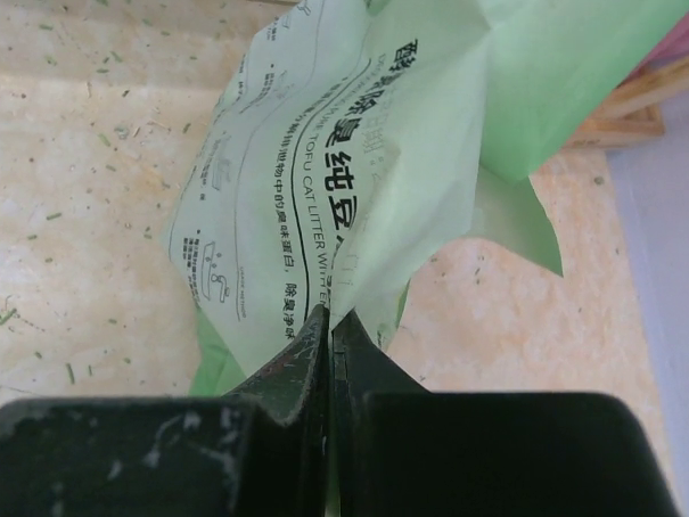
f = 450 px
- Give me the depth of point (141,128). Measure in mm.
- 301 mm or so.
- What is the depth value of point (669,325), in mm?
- I'd estimate 534 mm.
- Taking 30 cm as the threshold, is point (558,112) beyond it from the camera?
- No
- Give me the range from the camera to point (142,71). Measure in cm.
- Close to 31 cm.
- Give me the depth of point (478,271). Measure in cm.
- Maybe 42 cm.
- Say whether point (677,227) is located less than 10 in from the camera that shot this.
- No
